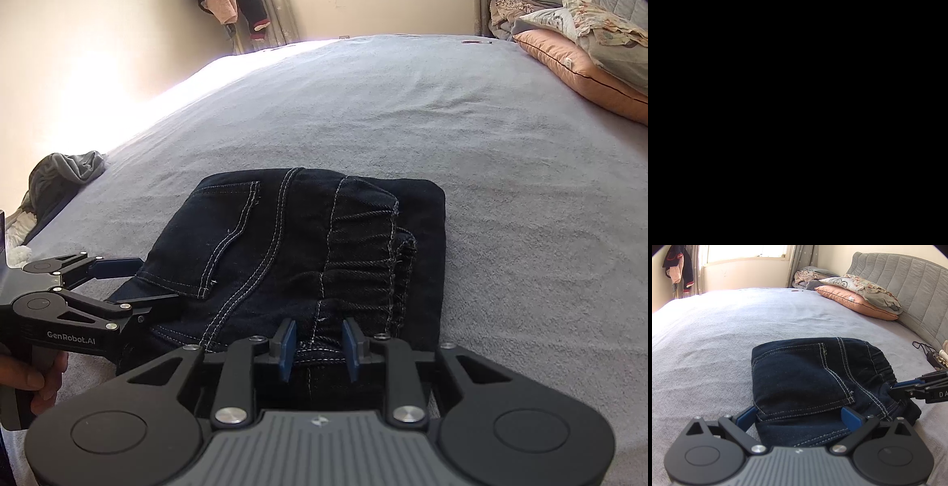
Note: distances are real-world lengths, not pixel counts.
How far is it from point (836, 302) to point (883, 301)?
362 mm

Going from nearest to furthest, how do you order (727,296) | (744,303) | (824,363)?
(824,363) < (744,303) < (727,296)

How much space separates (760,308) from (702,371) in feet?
1.423

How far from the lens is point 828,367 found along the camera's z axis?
20.3cm

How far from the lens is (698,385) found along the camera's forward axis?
0.191 m

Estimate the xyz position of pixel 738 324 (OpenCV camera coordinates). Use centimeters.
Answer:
(-19.3, -16.4, 39.0)

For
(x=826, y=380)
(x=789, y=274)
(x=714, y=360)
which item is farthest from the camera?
(x=789, y=274)

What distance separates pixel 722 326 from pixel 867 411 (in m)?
0.443

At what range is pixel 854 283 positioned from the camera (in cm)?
68.3

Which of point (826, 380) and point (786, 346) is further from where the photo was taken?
point (786, 346)

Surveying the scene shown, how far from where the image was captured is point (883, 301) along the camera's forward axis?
0.631 m

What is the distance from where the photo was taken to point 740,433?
68 millimetres

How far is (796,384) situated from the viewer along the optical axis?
166 mm

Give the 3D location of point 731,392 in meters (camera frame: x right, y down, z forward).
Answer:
(-0.104, 0.026, 0.194)

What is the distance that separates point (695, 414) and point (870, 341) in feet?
1.637

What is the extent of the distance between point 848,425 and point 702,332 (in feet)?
1.470

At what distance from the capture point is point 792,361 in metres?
0.191

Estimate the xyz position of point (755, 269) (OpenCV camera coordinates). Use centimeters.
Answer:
(-72.9, -175.3, 170.9)

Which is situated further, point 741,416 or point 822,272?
point 822,272

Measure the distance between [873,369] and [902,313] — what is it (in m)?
0.929

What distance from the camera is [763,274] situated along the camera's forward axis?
5.895ft

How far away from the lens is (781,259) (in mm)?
1707

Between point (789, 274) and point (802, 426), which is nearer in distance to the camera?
point (802, 426)
